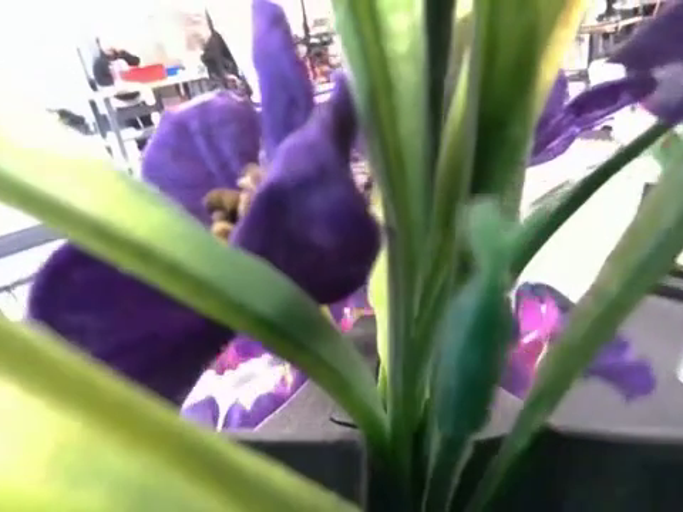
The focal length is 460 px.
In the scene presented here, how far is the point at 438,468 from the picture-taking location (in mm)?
66

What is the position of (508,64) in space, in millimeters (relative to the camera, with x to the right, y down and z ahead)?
(26, -30, 72)

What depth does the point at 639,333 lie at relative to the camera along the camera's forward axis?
580 millimetres

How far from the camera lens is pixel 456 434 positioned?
0.199ft

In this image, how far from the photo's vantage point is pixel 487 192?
7.5cm

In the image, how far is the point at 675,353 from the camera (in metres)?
0.539

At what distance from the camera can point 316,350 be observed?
0.079 metres

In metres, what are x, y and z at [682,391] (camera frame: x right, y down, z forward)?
(0.367, 0.146, 0.487)

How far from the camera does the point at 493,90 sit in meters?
0.073

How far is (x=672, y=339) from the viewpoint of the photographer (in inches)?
22.01

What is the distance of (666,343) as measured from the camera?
55.6cm

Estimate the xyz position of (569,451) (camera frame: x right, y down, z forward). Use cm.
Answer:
(1.8, 1.5, 3.5)
